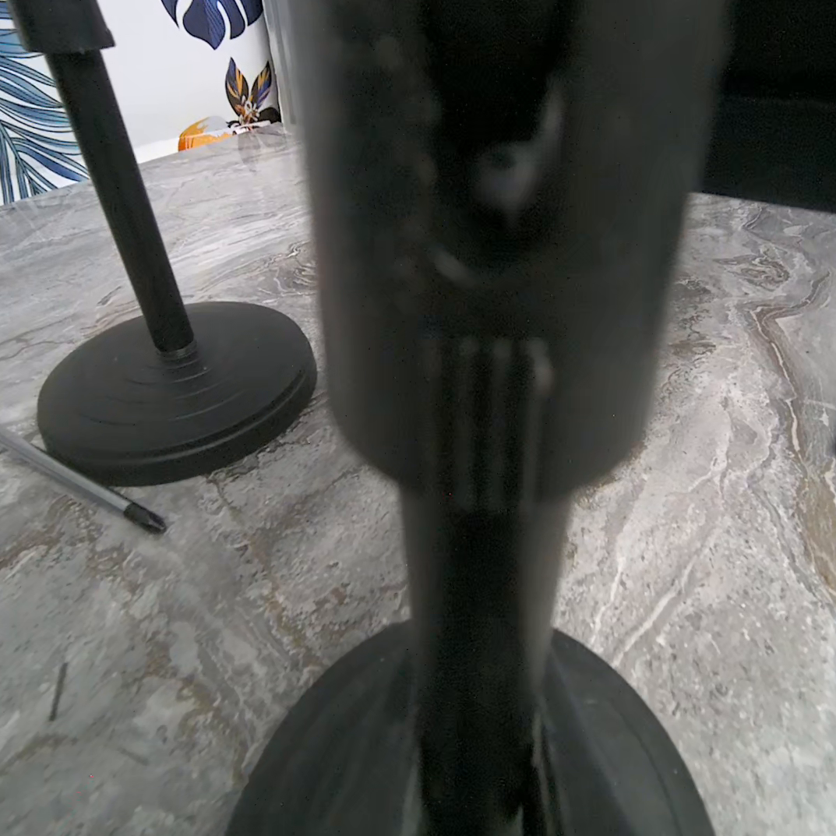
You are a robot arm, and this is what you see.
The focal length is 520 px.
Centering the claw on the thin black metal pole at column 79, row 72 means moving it 12.9 cm left and 9.5 cm up.
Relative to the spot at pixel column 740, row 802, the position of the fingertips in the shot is higher.
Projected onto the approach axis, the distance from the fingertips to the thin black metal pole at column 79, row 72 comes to 12.9 cm.
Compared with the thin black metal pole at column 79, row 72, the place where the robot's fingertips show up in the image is lower.
